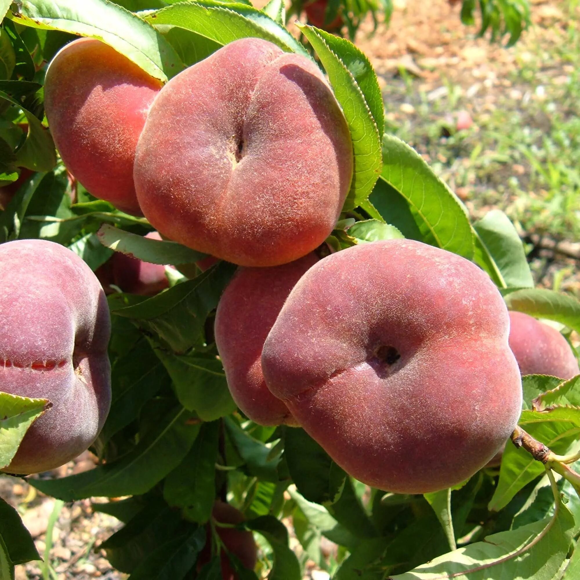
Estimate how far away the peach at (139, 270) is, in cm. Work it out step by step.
Opposite edges: (151, 232), (151, 295)
Physical span: about 2.3 cm
Span in the image = 295 - 232 = 63 px
Focal length: about 1410 px
Distance = focal length * physical span / span in the image = 1410 * 2.3 / 63 = 51.5 cm
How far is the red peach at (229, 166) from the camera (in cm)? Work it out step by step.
Opposite edges: (248, 37), (248, 267)
Physical span: about 6.4 cm
Span in the image = 267 - 37 = 230 px
Distance = focal length * physical span / span in the image = 1410 * 6.4 / 230 = 39.2 cm
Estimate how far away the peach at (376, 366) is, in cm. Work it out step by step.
Opposite edges: (261, 365), (518, 365)
Physical span: about 6.8 cm
Span in the image = 518 - 261 = 257 px
Distance = focal length * physical span / span in the image = 1410 * 6.8 / 257 = 37.3 cm
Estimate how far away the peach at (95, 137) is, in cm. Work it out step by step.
Opposite edges: (99, 41), (100, 199)
Physical span: about 4.7 cm
Span in the image = sqrt((100 - 99)^2 + (199 - 41)^2) = 158 px
Distance = focal length * physical span / span in the image = 1410 * 4.7 / 158 = 41.9 cm
